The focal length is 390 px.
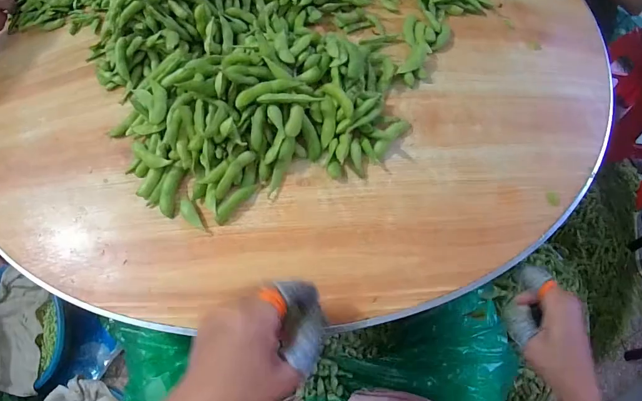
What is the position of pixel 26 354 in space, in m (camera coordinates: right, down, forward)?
(-0.817, 0.433, 0.786)

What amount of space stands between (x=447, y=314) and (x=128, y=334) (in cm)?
42.9

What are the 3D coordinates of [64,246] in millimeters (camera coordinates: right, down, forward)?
(-255, 43, 322)

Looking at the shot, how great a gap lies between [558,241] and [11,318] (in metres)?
1.602

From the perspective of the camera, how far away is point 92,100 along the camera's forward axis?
0.396 meters

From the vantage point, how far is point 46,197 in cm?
34.5

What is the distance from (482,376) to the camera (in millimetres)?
450

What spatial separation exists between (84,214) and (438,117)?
1.225 ft

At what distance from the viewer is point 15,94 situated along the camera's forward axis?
414 millimetres

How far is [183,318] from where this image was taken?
0.299 meters

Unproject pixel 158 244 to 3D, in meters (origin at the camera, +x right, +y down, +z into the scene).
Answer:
(-0.146, 0.039, 0.324)

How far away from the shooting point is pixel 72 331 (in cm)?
93.0

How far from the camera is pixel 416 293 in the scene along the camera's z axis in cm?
31.1

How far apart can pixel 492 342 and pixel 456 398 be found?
0.342ft

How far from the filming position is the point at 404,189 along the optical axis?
1.130ft

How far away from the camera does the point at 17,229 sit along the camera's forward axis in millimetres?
330

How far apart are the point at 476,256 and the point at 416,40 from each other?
0.810ft
